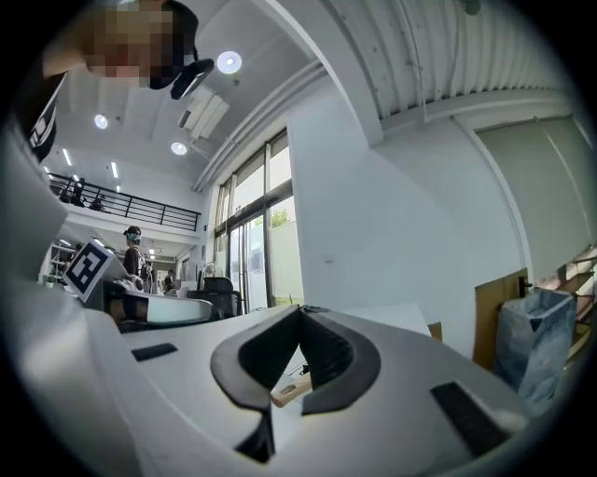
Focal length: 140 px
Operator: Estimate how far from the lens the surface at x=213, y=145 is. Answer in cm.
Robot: roughly 390.9 cm
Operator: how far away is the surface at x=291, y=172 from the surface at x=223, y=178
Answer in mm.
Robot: roughly 3728 mm
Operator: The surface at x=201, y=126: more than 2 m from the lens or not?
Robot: yes
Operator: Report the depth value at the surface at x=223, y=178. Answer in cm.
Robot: roughly 453.4 cm
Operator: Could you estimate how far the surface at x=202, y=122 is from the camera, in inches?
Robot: roughly 115.6 in
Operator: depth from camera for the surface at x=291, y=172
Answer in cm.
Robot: roughly 209.6 cm
